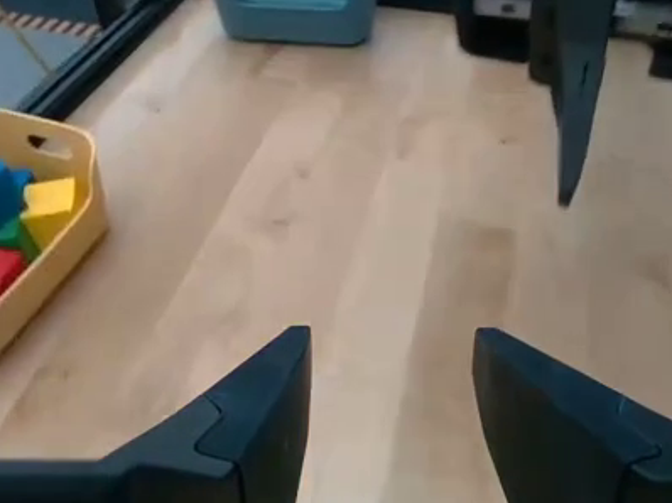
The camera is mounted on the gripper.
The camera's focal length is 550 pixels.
how far do I still have to push forward to be even with the green cube

Approx. 19.1 centimetres

For the green cube, what's the left/right correction for the gripper?

Left: 19.3 centimetres

